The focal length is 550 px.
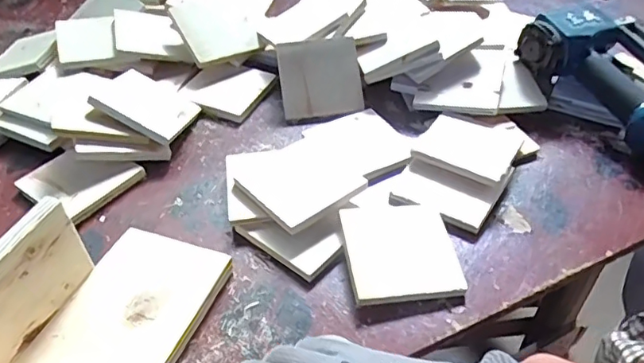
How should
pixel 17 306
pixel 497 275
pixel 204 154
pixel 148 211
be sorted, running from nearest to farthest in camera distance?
pixel 17 306 → pixel 497 275 → pixel 148 211 → pixel 204 154

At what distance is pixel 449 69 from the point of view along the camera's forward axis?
23.59 inches

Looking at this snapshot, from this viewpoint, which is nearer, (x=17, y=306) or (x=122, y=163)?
(x=17, y=306)

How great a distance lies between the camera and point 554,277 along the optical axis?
463 millimetres

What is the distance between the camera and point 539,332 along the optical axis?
3.253 feet

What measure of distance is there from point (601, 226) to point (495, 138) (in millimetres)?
133

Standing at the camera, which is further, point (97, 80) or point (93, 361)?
point (97, 80)

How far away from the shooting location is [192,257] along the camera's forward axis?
45.5cm

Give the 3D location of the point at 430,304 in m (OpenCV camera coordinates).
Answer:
(0.087, 0.099, 0.443)

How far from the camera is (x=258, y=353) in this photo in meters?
0.414

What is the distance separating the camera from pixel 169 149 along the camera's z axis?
0.562 m

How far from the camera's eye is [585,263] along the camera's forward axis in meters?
0.473

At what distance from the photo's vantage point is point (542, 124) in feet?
2.019

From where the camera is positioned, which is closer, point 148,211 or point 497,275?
point 497,275

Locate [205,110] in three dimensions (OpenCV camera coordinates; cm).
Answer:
(-13.0, -7.9, 61.4)

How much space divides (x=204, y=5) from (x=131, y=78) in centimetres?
14.4

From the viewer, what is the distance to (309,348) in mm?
272

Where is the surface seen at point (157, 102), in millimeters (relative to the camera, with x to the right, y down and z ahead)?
(-178, -85, 596)

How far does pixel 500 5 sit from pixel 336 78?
0.951 ft

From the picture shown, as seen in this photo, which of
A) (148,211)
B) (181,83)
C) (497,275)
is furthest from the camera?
(181,83)

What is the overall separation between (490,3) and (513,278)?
0.437 metres

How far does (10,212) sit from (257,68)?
0.320 m

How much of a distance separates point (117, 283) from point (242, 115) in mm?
241
